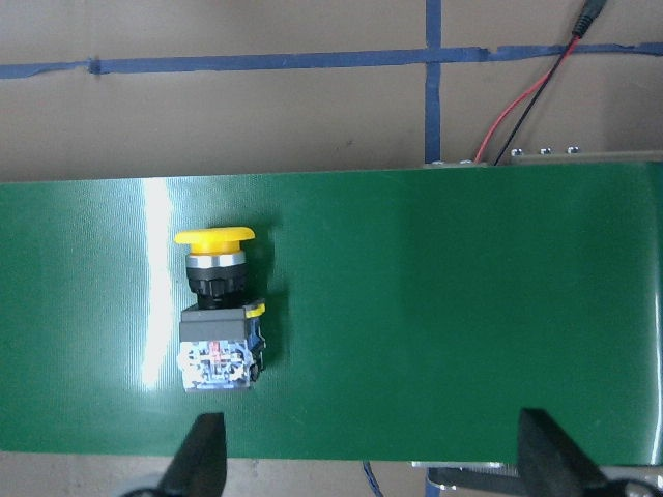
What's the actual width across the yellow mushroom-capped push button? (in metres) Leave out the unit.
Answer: 0.013
